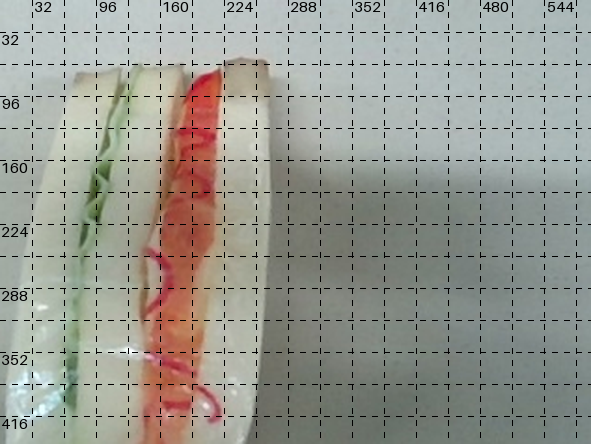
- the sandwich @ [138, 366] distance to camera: 11.7 cm.
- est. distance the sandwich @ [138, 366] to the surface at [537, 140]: 13.0 cm.
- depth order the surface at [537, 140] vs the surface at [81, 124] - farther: The surface at [537, 140].
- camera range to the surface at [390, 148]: 19.9 cm.
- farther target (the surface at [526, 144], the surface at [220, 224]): The surface at [526, 144].
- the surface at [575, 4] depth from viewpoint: 19.5 cm.
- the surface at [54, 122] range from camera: 19.1 cm.
